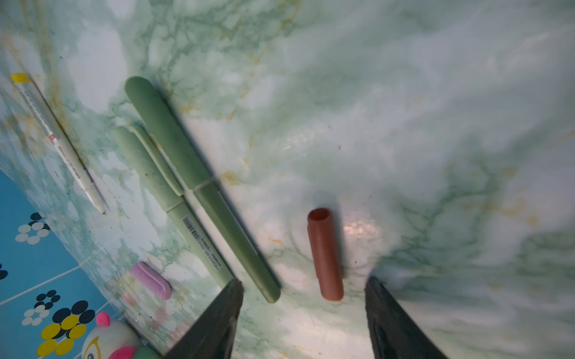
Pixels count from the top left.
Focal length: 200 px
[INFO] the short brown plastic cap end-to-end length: 45 mm
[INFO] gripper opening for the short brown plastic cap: 11 mm
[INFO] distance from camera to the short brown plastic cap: 89 mm
